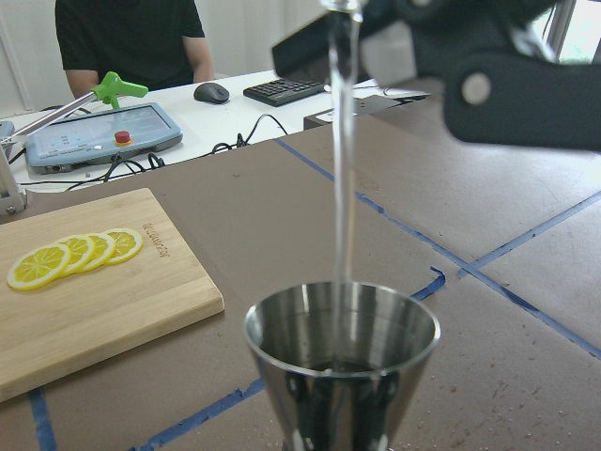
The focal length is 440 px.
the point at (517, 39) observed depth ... 82 mm
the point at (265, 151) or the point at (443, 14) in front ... The point at (443, 14)
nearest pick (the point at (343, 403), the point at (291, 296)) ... The point at (343, 403)
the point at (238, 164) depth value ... 650 mm
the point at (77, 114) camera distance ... 1016 mm
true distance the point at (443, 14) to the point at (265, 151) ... 610 mm
